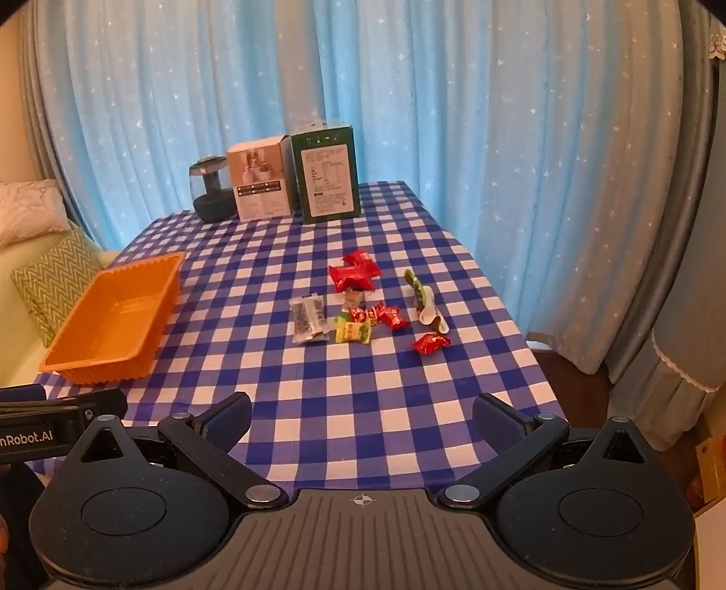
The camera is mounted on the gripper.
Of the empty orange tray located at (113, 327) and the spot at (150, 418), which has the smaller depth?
the spot at (150, 418)
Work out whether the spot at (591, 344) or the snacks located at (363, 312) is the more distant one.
the spot at (591, 344)
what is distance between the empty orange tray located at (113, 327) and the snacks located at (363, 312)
45.3 cm
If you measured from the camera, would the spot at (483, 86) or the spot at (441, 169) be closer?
the spot at (483, 86)
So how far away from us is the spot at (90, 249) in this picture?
117.6 cm
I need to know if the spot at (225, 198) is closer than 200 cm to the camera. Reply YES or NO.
YES
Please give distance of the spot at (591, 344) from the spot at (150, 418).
145.6 cm
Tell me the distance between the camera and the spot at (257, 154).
69.5 cm
